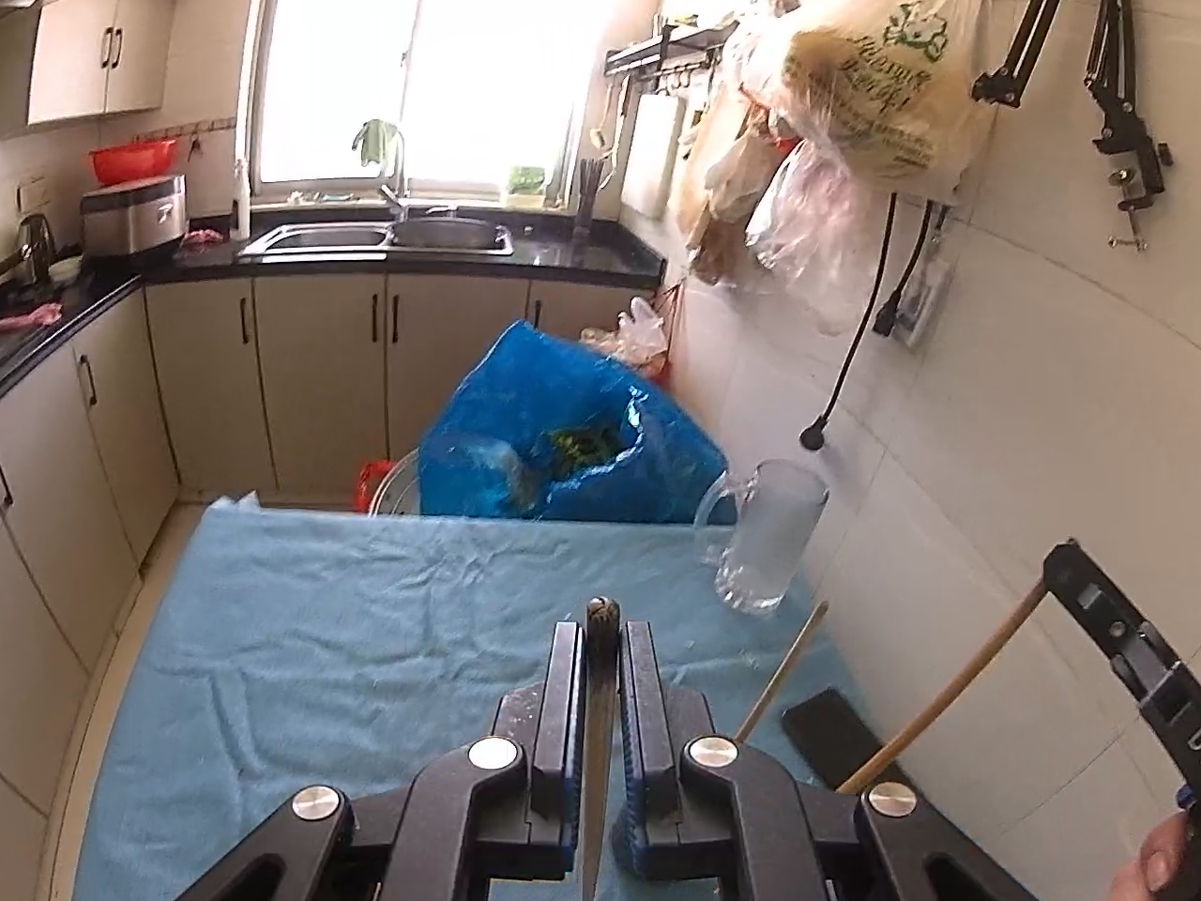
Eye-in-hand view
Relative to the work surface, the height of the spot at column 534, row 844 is 344 millimetres.
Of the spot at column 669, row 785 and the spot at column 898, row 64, the spot at column 898, row 64 is higher.
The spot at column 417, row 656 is 0 millimetres above the work surface.
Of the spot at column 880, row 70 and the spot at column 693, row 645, the spot at column 880, row 70 is higher.
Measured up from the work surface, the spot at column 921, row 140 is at 515 millimetres.
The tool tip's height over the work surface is 321 millimetres.
